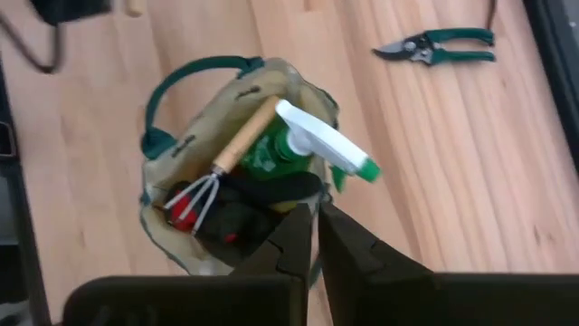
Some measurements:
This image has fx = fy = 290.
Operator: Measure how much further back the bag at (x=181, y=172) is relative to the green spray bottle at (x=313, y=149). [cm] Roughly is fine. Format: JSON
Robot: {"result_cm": 4}
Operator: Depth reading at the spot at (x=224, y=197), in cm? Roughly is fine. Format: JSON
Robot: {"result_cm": 26}
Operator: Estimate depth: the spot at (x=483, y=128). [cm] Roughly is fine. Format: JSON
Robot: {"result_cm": 41}
